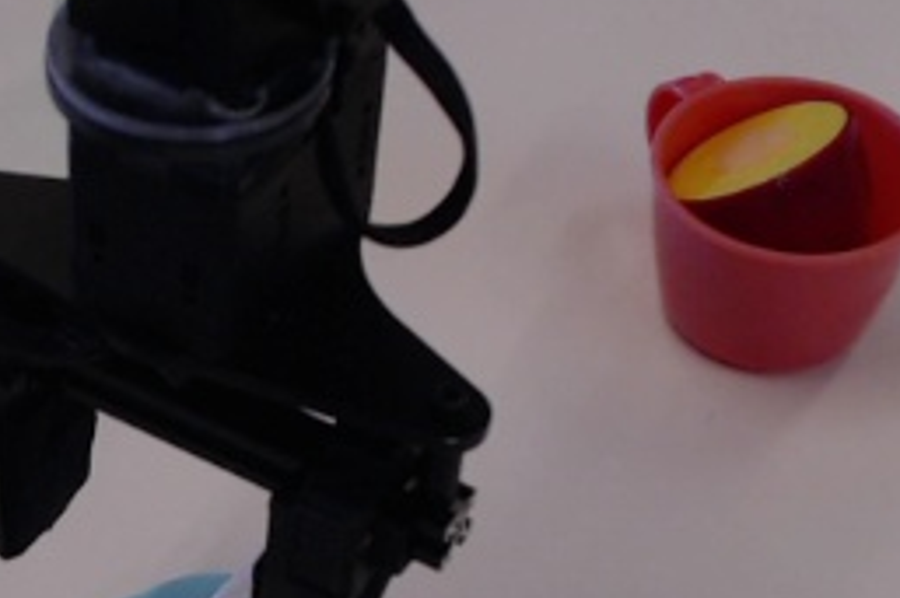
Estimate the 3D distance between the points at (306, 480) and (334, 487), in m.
0.007
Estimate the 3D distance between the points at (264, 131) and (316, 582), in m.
0.076
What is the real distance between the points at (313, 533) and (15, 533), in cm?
7.2
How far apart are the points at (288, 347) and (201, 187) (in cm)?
3.4
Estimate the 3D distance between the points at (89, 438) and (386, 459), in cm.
8.1
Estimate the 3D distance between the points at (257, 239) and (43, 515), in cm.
9.1
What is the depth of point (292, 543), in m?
0.321
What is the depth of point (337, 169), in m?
0.319
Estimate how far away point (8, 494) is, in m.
0.362
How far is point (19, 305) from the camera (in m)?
0.347
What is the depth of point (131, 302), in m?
0.315
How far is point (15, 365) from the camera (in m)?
0.343
